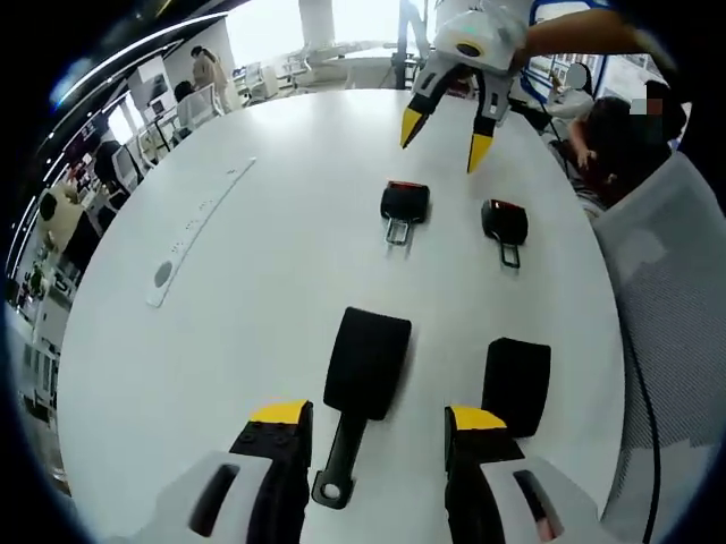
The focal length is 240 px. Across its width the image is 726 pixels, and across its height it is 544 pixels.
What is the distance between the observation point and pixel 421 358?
0.591ft

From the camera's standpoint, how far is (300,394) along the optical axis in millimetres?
170

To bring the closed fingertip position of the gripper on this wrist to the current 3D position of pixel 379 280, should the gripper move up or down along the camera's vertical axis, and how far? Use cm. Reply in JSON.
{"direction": "up", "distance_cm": 6.8}

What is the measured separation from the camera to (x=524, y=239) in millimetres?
216

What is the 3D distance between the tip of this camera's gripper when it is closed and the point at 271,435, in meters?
0.060

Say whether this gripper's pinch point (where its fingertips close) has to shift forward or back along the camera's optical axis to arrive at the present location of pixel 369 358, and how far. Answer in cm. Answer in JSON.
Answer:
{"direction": "forward", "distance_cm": 3.7}

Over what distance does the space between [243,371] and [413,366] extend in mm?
144

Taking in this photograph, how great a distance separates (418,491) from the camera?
0.428 ft

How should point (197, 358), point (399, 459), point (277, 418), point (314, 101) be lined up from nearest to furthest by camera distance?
point (277, 418)
point (399, 459)
point (197, 358)
point (314, 101)

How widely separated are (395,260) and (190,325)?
0.226m

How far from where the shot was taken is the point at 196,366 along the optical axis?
17.8 cm

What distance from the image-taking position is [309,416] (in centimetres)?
9.3

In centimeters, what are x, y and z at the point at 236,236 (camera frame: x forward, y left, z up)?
(25.2, 16.6, 6.7)

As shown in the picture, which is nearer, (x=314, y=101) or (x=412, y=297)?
(x=412, y=297)

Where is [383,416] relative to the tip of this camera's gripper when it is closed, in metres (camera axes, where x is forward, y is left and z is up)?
(0.033, -0.004, -0.027)

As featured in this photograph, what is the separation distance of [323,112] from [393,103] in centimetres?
16.1

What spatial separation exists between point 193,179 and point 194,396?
420 mm

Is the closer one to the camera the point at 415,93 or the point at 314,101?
the point at 415,93

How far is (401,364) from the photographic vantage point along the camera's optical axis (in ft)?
0.513

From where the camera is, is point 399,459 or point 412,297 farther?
point 412,297

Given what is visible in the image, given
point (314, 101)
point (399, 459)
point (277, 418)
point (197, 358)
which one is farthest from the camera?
point (314, 101)

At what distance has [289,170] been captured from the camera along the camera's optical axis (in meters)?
0.308

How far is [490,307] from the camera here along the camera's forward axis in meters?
0.196

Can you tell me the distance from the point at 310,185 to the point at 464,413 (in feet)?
0.984

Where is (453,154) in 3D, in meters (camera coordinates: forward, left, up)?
(0.310, -0.122, 0.209)

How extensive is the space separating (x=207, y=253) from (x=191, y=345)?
0.118m

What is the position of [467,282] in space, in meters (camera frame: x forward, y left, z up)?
(0.209, -0.087, 0.008)
